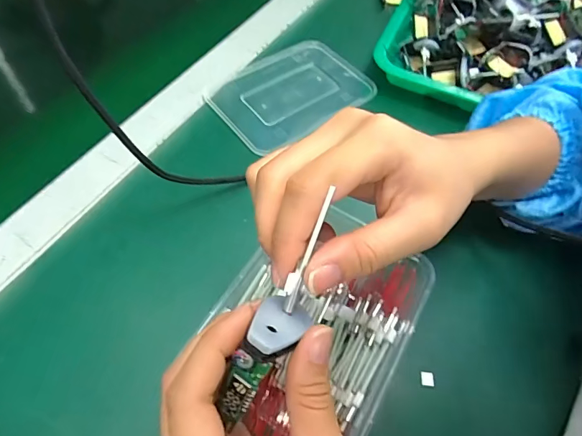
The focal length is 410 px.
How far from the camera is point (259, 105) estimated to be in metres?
0.428

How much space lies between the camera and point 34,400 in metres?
0.269

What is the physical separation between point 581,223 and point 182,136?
34.8 cm

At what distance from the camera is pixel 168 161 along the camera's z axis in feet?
1.283

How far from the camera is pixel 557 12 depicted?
0.437 m

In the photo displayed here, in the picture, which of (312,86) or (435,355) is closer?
(435,355)

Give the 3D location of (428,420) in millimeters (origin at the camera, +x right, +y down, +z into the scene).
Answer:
(93, 136, 292)

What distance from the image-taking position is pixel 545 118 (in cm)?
30.5

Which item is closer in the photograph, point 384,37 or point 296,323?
point 296,323

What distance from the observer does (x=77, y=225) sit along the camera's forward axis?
34.4cm

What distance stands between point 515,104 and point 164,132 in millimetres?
314

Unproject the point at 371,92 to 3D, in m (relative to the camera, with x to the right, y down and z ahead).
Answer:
(0.088, -0.141, 0.454)

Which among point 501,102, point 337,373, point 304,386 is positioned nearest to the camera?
point 304,386

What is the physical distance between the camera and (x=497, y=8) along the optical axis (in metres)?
0.456

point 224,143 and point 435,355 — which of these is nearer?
point 435,355

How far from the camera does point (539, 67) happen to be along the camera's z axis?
17.07 inches

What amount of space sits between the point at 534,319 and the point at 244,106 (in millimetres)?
319

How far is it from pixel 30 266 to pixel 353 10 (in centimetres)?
47.6

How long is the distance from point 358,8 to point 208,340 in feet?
1.685

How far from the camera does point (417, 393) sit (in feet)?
0.986

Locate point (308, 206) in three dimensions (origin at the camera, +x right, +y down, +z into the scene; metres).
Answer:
(0.007, -0.005, 0.168)

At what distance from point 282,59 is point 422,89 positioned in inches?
6.31

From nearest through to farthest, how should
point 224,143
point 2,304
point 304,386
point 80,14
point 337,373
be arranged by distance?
point 304,386 → point 337,373 → point 2,304 → point 224,143 → point 80,14
